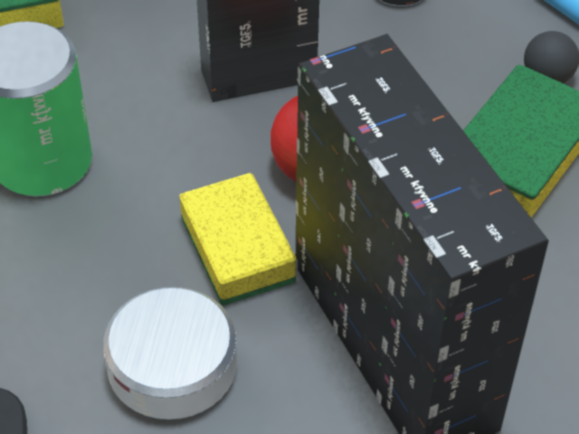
Prompt: Could you check which is nearer to the camera, pixel (293,262) or the box at (411,242)?
A) the box at (411,242)
B) pixel (293,262)
Response: A

Prompt: Could you check which is nearer to the camera, pixel (483,302) or the can at (41,111)?
A) pixel (483,302)
B) the can at (41,111)
Response: A

Prompt: Could you check which is nearer to the camera, the ball at (553,55) or pixel (147,354)?
A) the ball at (553,55)
B) pixel (147,354)
Response: B

